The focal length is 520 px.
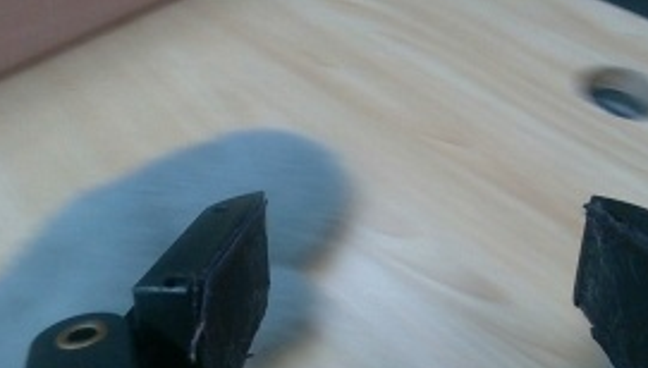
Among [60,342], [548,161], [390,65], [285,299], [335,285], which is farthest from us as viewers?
[390,65]

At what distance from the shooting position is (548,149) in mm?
267

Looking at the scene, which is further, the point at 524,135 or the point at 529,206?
the point at 524,135

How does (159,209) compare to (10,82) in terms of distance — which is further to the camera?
(10,82)

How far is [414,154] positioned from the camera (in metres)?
0.269

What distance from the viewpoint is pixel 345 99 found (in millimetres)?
301

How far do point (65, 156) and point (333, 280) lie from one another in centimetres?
15.8

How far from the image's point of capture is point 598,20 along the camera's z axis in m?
0.348

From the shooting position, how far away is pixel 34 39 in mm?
325

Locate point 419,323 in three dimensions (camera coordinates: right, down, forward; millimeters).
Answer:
(39, 57, 206)

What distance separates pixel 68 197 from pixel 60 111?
0.067 meters

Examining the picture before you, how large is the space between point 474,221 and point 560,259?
4.2 centimetres

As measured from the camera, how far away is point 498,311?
0.207 meters

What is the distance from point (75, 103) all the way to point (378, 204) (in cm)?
18.4

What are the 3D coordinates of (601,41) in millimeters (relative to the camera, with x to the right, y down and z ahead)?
(183, -94, 330)

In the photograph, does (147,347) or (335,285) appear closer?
(147,347)

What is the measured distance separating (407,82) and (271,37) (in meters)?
0.097

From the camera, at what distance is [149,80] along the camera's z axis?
0.320 metres

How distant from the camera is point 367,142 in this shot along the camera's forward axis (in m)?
0.277

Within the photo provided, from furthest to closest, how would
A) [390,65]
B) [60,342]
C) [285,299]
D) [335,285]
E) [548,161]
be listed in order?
[390,65]
[548,161]
[335,285]
[285,299]
[60,342]

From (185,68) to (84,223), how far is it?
0.486 ft

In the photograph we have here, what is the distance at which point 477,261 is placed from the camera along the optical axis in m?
0.224

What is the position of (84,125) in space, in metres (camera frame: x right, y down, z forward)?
(-0.128, -0.031, 0.295)
